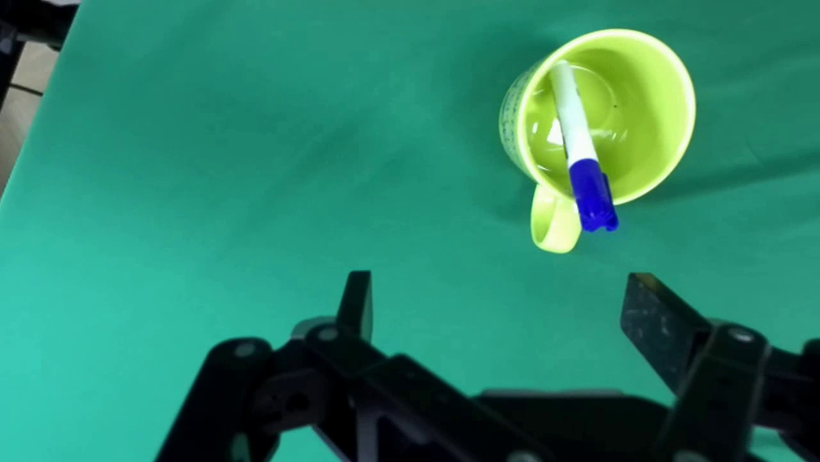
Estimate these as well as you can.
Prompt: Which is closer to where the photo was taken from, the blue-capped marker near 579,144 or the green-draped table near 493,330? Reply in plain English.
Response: Between the blue-capped marker near 579,144 and the green-draped table near 493,330, the one more in the foreground is the blue-capped marker.

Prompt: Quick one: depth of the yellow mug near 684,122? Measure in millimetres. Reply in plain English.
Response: Seen from the camera, the yellow mug near 684,122 lies at a depth of 234 millimetres.

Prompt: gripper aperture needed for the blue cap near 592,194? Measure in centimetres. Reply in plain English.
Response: The blue cap near 592,194 is approximately 1.6 centimetres in width.

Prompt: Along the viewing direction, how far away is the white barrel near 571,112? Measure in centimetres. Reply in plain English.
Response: From where the picture was taken, the white barrel near 571,112 is about 26.7 centimetres away.

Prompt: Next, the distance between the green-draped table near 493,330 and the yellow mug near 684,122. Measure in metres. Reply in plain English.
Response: The segment joining the green-draped table near 493,330 and the yellow mug near 684,122 has a length of 0.201 metres.

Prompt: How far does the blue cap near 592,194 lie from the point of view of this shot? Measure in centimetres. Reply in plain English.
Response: The blue cap near 592,194 has a depth from the camera of 22.8 centimetres.

